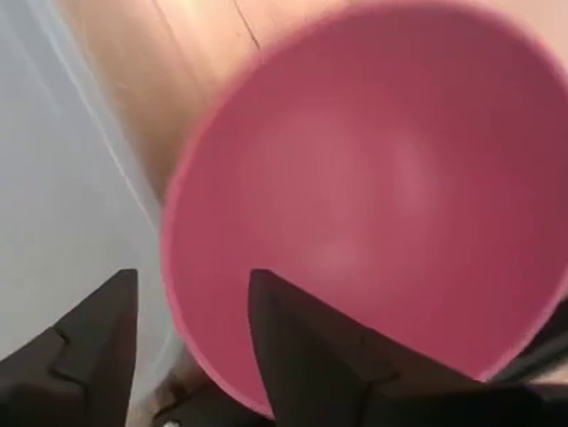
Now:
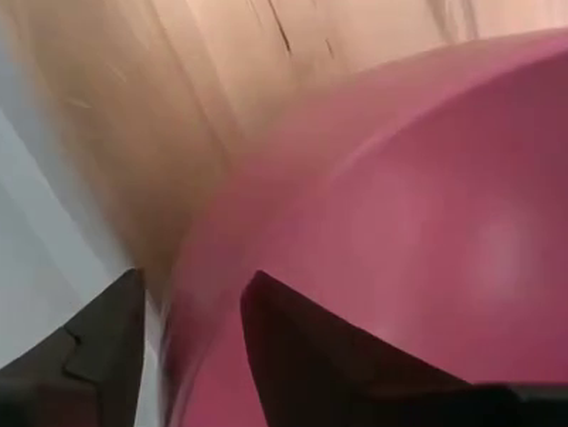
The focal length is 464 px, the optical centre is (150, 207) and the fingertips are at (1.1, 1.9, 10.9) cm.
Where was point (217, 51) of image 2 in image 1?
[207, 43]
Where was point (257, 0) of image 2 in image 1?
[233, 16]
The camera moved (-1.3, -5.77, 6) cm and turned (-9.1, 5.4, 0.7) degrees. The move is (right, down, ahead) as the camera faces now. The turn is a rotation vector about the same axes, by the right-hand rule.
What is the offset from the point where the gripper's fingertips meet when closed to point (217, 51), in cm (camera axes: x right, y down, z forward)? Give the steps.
Same point in image 1: (207, 43)
Lens distortion: small
With the camera's turn undone = (207, 43) rotated by (9.1, -5.4, -0.7) degrees = (163, -45)
Shift in y = -45 - 51 = -96 px
Pixels from centre = -45 - 207 = -252 px
Depth = (focal length * move down - pixels from centre * move ahead) / shift = (464 * (-5.77) - (-252) * 6) / (-96) = (-2677.28 - (-1512)) / (-96) = -1165.28 / (-96) = 12.1 cm
Right of the camera = (x - centre x) * depth / focal length = (217 - 150) * 12.1 / 464 = 1.7 cm
Down from the camera = (y - centre y) * depth / focal length = (51 - 207) * 12.1 / 464 = -4.1 cm
Offset = (right, down, depth) - fingertips = (1.7, -4.1, 12.1) - (1.1, 1.9, 10.9) = (0.6, -6.0, 1.2) cm
Would the fingertips close on that exact spot? no
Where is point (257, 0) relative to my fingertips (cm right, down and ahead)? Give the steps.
Same point in image 1: (233, 16)
Lens distortion: small
With the camera's turn undone = (233, 16) rotated by (9.1, -5.4, -0.7) degrees = (190, -75)
Shift in y = -75 - 0 = -75 px
Pixels from centre = -75 - 207 = -282 px
Depth = (focal length * move down - pixels from centre * move ahead) / shift = (464 * (-5.77) - (-282) * 6) / (-75) = (-2677.28 - (-1692)) / (-75) = -985.28 / (-75) = 13.1 cm
Right of the camera = (x - centre x) * depth / focal length = (257 - 150) * 13.1 / 464 = 3.0 cm
Down from the camera = (y - centre y) * depth / focal length = (0 - 207) * 13.1 / 464 = -5.8 cm
Offset = (right, down, depth) - fingertips = (3.0, -5.8, 13.1) - (1.1, 1.9, 10.9) = (1.9, -7.7, 2.2) cm
Would the fingertips close on that exact spot? no
